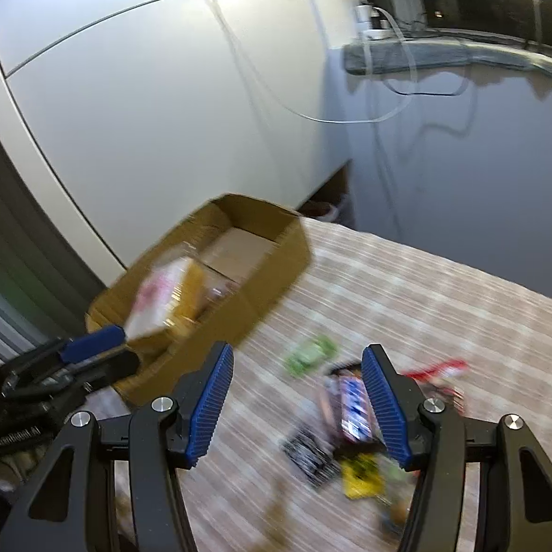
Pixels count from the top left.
1. What's your best estimate of how long the green packet is? Roughly is fine.
49 mm
2. What is the distance between the camera and the cardboard box near (234,316)? Roughly is fine.
268 mm
3. How far are the cardboard box near (234,316) and the green packet near (320,348) from each other? Roughly is fine.
86 mm
